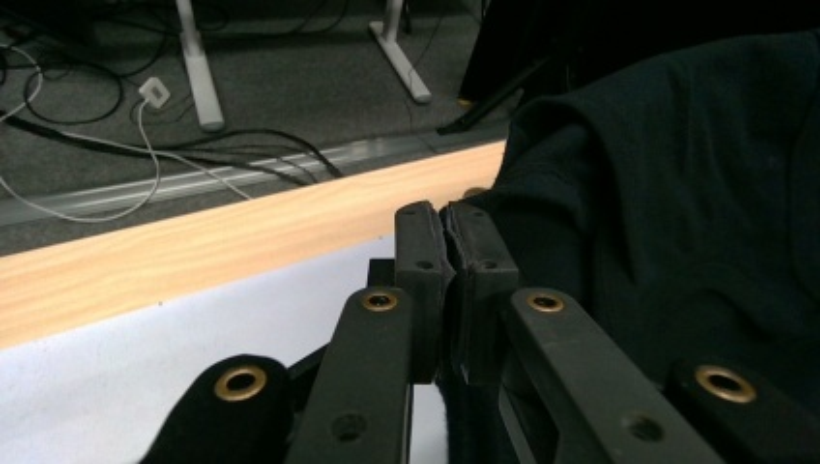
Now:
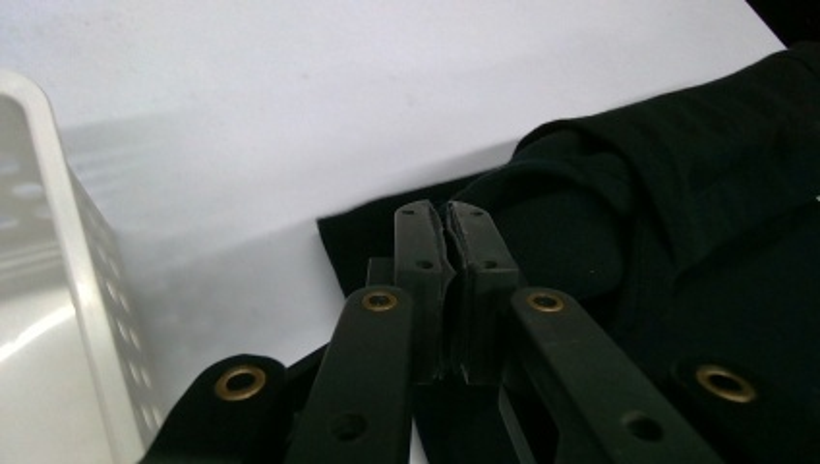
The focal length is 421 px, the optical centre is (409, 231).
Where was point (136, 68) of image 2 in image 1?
hidden
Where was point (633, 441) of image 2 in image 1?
on the gripper
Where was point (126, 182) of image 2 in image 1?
out of view
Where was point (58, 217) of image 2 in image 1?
out of view
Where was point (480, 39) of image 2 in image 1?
hidden
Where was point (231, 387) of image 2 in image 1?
on the gripper
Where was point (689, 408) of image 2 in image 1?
on the gripper
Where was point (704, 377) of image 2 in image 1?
on the gripper
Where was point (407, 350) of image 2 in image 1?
on the gripper
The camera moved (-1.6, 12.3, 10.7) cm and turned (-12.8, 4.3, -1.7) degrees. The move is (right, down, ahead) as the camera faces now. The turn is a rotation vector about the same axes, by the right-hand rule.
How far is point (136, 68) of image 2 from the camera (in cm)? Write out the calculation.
In image 1: hidden, so can't triangulate
Depth ~ 21.8 cm
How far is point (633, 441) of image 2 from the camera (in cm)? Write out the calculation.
In image 1: it moves with the camera, so can't triangulate
Depth ~ 4.8 cm
